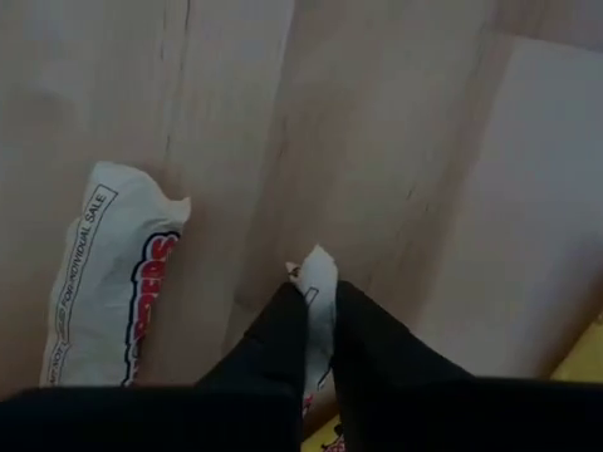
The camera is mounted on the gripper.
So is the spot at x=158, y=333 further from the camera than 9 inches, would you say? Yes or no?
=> No.
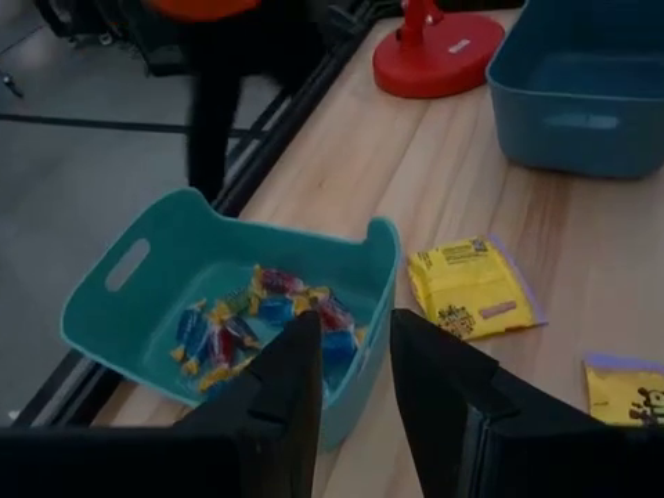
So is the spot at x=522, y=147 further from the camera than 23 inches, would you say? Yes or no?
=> No.
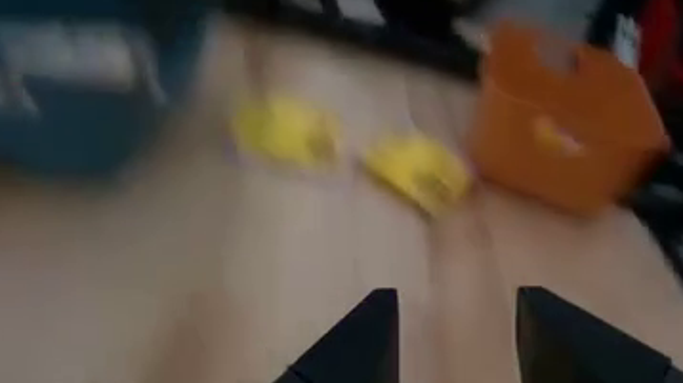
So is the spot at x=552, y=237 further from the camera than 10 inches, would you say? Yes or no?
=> Yes.
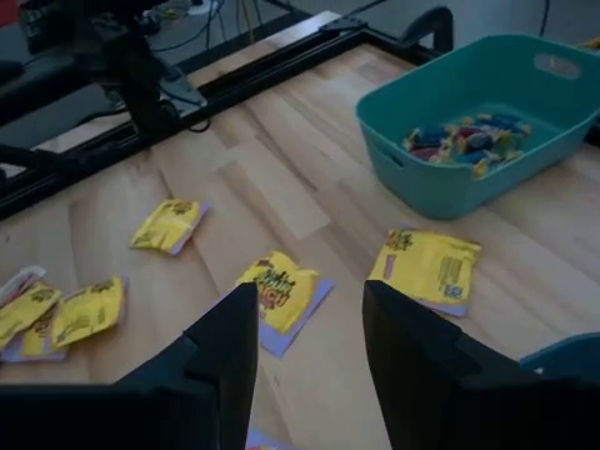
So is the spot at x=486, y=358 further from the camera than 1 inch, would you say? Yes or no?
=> Yes.
